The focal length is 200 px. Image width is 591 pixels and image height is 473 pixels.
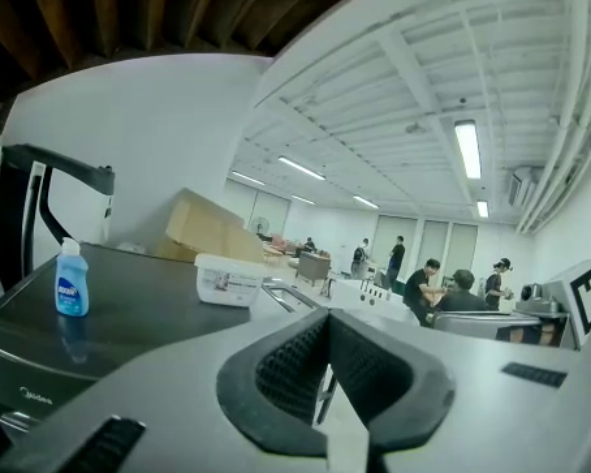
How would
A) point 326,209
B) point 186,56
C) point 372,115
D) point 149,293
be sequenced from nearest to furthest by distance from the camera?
point 149,293
point 186,56
point 372,115
point 326,209

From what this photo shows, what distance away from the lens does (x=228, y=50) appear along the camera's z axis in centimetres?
114.9

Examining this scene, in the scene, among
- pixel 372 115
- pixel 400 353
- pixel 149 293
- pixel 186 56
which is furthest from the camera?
pixel 372 115

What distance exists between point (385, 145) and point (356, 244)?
286.4 centimetres

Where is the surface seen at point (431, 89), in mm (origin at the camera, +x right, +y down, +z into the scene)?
(1200, -1327, 1219)

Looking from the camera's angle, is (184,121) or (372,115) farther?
(372,115)

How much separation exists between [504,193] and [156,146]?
490.6cm

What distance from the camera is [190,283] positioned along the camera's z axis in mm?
511

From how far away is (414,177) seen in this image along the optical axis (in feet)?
10.817

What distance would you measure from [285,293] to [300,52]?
6.357ft

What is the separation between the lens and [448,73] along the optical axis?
3.293 ft

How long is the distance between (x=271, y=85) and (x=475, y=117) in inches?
85.21

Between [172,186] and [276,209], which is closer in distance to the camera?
[172,186]

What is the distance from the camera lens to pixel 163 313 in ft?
1.096

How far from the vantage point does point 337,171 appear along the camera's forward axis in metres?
4.131

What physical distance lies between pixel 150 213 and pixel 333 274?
443.0 centimetres

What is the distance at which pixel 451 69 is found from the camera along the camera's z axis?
95.5cm

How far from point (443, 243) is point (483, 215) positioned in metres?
1.312

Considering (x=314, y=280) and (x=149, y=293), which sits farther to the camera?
(x=314, y=280)

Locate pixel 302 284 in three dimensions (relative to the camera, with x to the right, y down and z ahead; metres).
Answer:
(0.156, 1.144, 4.622)

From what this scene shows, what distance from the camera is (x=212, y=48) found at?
108.3cm

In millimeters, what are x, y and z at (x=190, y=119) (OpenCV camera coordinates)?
(-834, -872, 1291)

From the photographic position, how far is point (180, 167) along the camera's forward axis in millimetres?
1365
